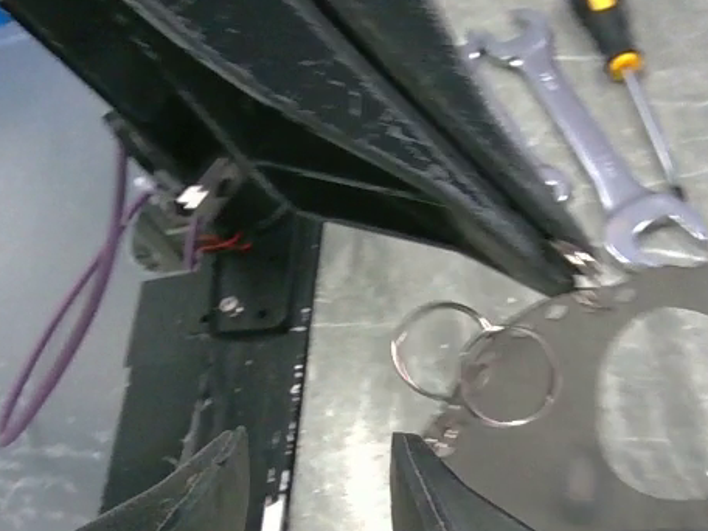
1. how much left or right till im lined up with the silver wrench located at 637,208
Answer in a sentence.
I need to move sideways to line up with the silver wrench located at 637,208, and the move is 0.161m right.
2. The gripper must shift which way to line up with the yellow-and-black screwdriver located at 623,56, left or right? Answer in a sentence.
To grasp the yellow-and-black screwdriver located at 623,56, the jaws have to slide right.
